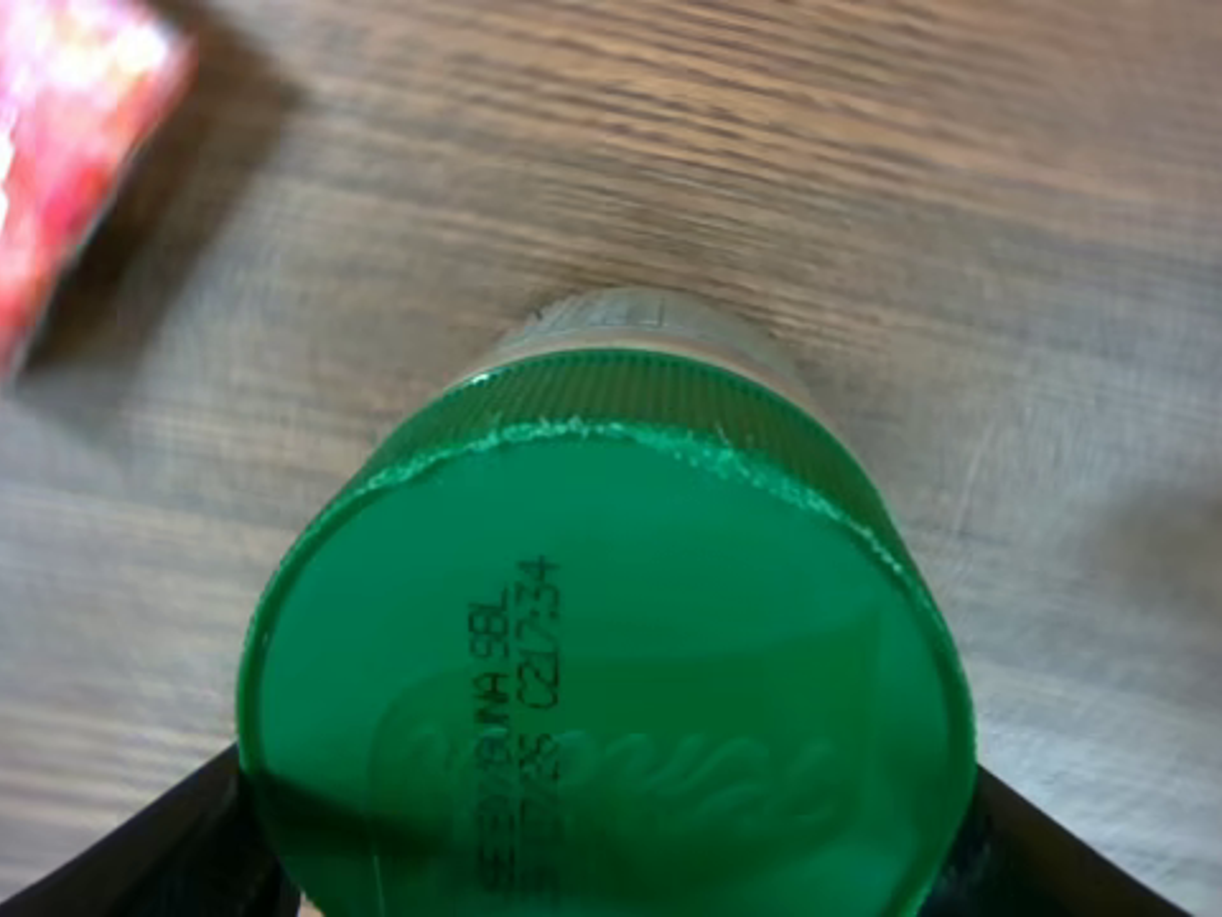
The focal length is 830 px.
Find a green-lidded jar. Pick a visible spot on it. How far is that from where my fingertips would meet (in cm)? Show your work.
Where the fingertips would meet: at (596, 760), depth ≈ 9.5 cm
Green-lidded jar: at (602, 689), depth ≈ 7.0 cm
Ahead = object depth - fingertip depth = 7.0 - 9.5 = -2.5 cm
Right of the fingertips ≈ 0.1 cm
Down from the fingertips ≈ -1.5 cm
Straight-line distance = √(ahead² + right² + down²) = √((-2.5)² + 0.1² + (-1.5)²) = 2.9 cm
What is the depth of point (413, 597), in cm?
6.7
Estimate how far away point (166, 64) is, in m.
0.115
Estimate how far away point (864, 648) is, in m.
0.067
